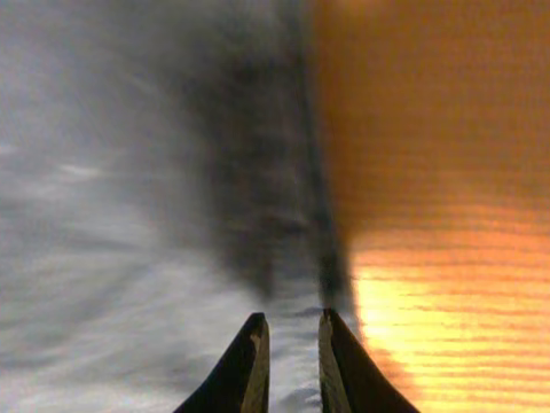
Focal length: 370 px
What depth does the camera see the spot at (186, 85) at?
Its depth is about 0.098 m.

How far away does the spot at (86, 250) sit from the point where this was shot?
Estimated at 0.114 m.

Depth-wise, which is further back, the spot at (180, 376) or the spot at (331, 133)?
The spot at (180, 376), I'd say.

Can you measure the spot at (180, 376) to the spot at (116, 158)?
roughly 0.075 m

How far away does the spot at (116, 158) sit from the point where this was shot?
Maybe 0.105 m.

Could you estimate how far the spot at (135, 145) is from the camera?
Somewhere near 0.103 m.

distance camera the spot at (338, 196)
About 0.105 m.

